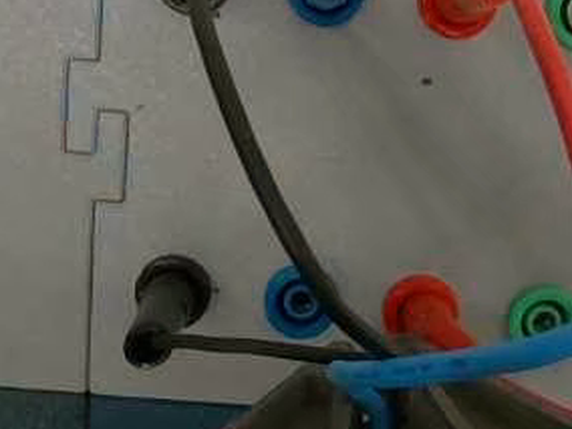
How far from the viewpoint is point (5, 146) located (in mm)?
157

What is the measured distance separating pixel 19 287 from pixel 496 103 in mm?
94

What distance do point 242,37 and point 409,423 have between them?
7.4 centimetres

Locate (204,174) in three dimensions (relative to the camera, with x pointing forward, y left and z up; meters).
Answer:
(0.157, 0.015, 0.007)

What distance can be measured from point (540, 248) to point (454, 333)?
23 millimetres

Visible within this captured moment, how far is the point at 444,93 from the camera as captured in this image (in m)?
0.15

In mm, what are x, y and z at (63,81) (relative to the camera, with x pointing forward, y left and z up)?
(154, 39, 24)

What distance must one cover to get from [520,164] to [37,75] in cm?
8.9

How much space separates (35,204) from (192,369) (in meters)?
0.04

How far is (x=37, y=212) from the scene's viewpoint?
0.520 ft

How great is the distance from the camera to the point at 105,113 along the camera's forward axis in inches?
6.11

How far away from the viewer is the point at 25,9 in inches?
5.98

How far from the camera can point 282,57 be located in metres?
0.15

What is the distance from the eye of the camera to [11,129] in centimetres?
15.6

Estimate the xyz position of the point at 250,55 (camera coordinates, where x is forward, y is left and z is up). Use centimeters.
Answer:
(15.3, 0.6, 2.8)

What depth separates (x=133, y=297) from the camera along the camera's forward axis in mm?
161

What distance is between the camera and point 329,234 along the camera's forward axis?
0.520 feet

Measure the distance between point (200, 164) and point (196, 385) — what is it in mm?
42
